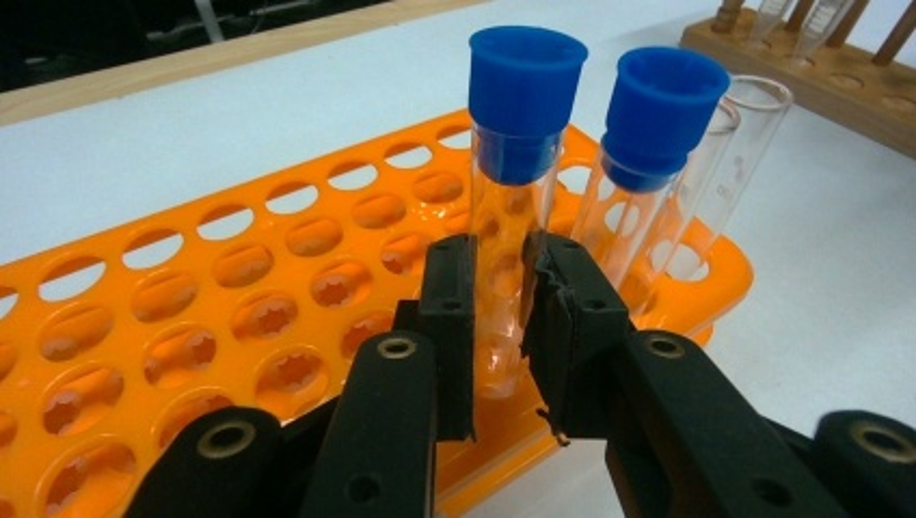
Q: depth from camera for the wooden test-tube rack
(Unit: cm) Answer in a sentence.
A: The depth is 27.5 centimetres.
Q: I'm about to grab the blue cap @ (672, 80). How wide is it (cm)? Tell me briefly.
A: Looks like 1.2 centimetres.
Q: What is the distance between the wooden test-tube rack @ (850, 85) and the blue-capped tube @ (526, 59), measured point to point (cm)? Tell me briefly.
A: Just about 32.0 centimetres.
